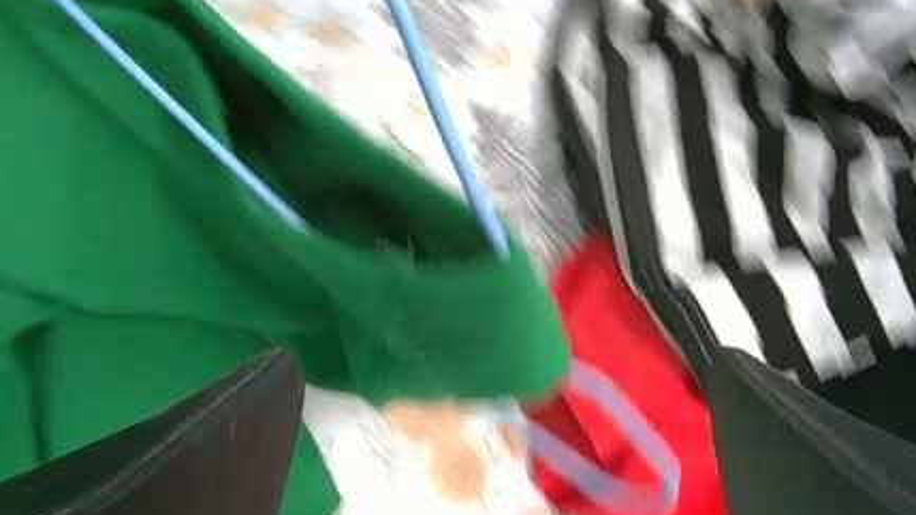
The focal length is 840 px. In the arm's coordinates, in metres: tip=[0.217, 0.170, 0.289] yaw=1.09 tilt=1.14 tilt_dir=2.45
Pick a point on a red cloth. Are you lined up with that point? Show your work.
Red cloth: pixel (618, 338)
Where the gripper would land if lowered vertically: (278, 420)
Error right in the picture ≈ 0.159 m
Error up in the picture ≈ 0.042 m
Picture right, in the arm's axes = (cos(yaw), sin(yaw)) = (cos(1.09), sin(1.09)) = (0.462, 0.887)
Picture up, in the arm's axes = (-sin(yaw), cos(yaw)) = (-0.887, 0.462)
Move = error right · picture right + error up · picture up = 0.159 · (0.462, 0.887) + 0.042 · (-0.887, 0.462) = (0.036, 0.160) m
Goal = tip + move = (0.217, 0.170) + (0.036, 0.160) = (0.253, 0.330) m
Length of the move = √(0.036² + 0.160²) = 0.164 m
Lined up (within 0.02 m)? 0.164 ≥ 0.02, so no
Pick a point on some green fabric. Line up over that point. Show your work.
Green fabric: pixel (95, 272)
Where the gripper would land if lowered vertically: (278, 420)
Error right in the picture ≈ -0.081 m
Error up in the picture ≈ 0.055 m
Picture right, in the arm's axes = (cos(yaw), sin(yaw)) = (cos(1.09), sin(1.09)) = (0.462, 0.887)
Picture up, in the arm's axes = (-sin(yaw), cos(yaw)) = (-0.887, 0.462)
Move = error right · picture right + error up · picture up = -0.081 · (0.462, 0.887) + 0.055 · (-0.887, 0.462) = (-0.086, -0.046) m
Goal = tip + move = (0.217, 0.170) + (-0.086, -0.046) = (0.131, 0.124) m
Length of the move = √((-0.086)² + (-0.046)²) = 0.098 m
Lined up before the move (within 0.02 m)? 0.098 ≥ 0.02, so no
